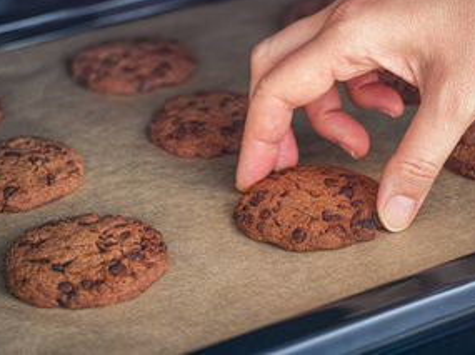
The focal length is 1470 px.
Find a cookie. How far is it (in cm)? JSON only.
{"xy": [85, 262], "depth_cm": 68.4}
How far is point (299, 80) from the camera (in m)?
0.691
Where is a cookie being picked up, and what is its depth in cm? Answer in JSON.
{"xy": [310, 209], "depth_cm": 71.1}
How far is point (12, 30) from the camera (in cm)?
88.9
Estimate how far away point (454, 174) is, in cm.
75.3
